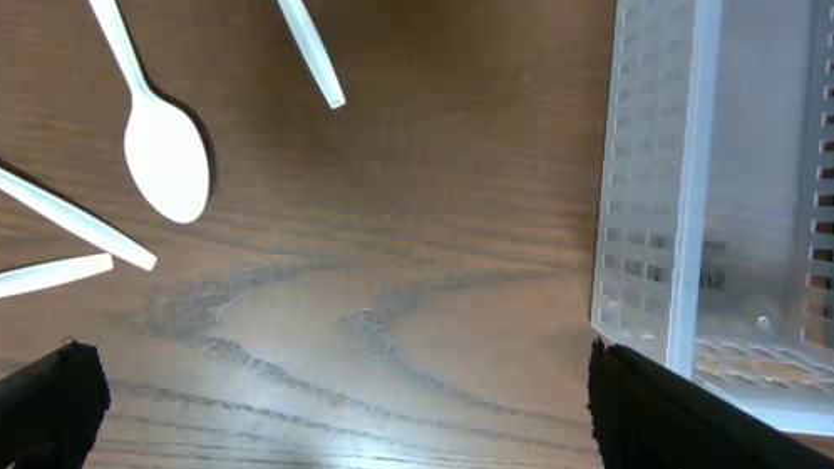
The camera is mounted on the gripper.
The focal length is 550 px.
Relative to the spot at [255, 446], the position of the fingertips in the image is higher.
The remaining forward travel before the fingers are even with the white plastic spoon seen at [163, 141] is 18.5 centimeters.
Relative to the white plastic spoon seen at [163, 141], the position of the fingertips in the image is lower.
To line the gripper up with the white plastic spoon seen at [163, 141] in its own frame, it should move 9.1 centimeters to the left and 3.0 centimeters down.
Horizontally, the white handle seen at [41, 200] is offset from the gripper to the left.
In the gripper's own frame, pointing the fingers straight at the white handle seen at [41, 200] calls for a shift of 15.3 centimeters to the left and 5.6 centimeters down.
